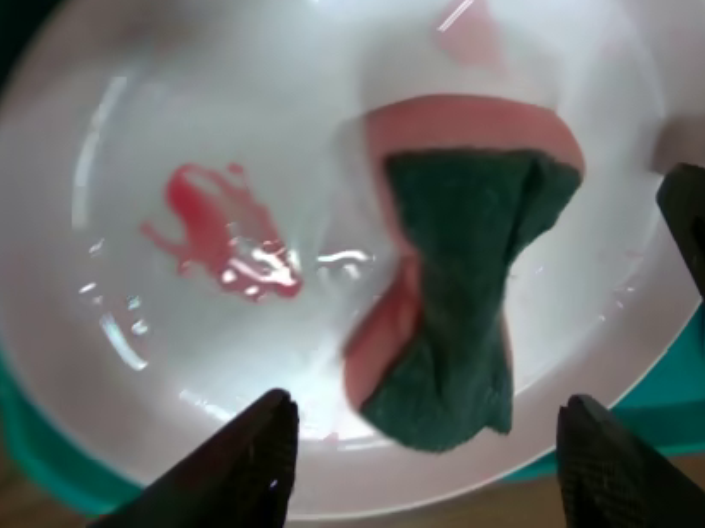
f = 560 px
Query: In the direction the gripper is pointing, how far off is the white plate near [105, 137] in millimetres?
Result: 42
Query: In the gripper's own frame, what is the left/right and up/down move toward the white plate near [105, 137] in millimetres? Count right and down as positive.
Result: (-68, -37)
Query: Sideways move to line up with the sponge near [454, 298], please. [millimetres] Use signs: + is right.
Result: +6
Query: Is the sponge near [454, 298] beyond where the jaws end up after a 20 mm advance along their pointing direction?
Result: yes
